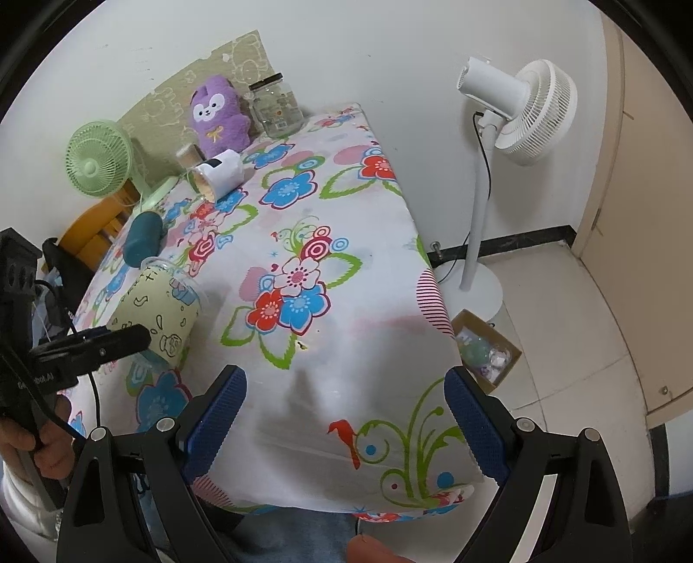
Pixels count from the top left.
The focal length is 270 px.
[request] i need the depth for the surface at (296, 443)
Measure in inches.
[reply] 5.4 in.
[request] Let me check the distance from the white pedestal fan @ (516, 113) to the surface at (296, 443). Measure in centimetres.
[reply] 66.1 cm.
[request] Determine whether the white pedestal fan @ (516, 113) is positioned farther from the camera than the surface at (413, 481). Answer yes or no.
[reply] Yes.
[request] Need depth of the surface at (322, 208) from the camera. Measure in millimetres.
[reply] 266 mm.
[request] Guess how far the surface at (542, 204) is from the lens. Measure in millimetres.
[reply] 808 mm.
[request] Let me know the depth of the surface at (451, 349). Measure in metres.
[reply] 0.147 m.
